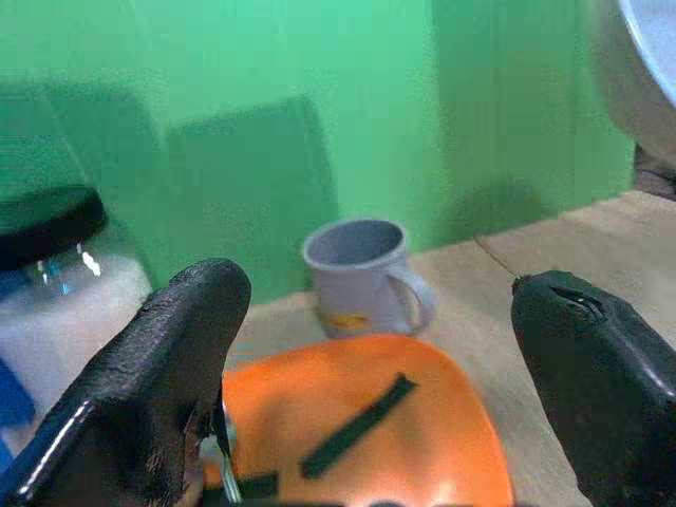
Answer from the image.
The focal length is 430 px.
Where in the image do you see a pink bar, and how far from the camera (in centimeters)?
pink bar not visible
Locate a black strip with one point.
(356,426)
